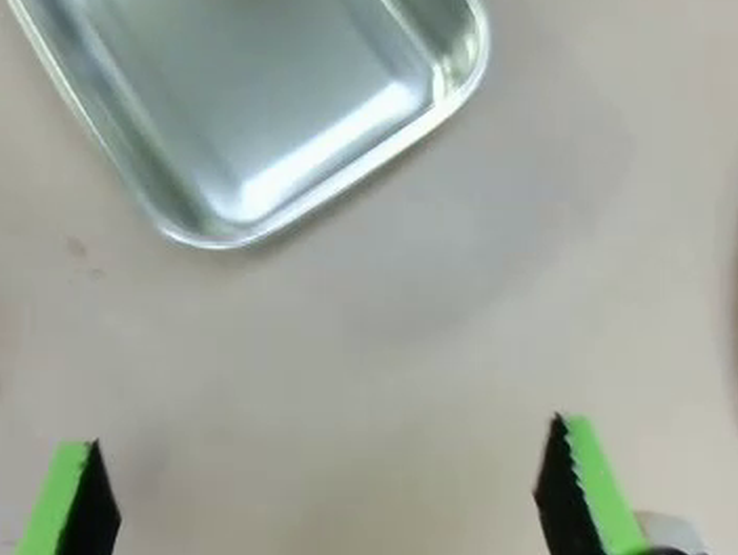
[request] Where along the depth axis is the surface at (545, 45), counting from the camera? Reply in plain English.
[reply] 29.0 cm.
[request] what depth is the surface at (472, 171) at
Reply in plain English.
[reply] About 28.7 cm from the camera.
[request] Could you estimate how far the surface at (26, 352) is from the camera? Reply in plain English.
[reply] Its depth is about 28.1 cm.
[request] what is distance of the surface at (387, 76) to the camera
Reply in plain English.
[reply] Roughly 28.3 cm from the viewpoint.
